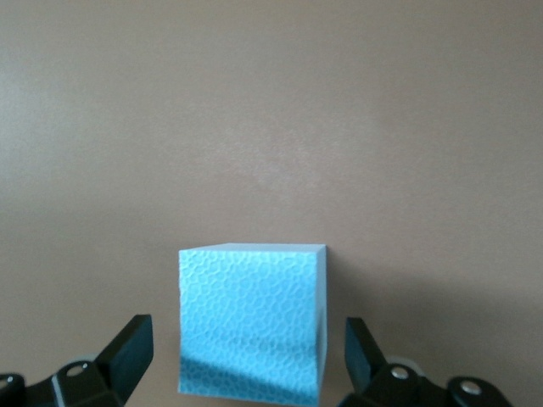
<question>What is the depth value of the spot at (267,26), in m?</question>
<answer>Its depth is about 0.206 m.</answer>
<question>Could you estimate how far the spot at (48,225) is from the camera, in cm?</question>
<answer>That's 22.8 cm.</answer>
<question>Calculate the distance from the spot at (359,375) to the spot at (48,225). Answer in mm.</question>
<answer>Close to 223 mm.</answer>
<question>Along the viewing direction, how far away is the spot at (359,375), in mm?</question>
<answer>The depth is 123 mm.</answer>
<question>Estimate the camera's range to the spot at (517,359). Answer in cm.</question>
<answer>Roughly 16.6 cm.</answer>
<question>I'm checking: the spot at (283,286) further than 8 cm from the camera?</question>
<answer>yes</answer>
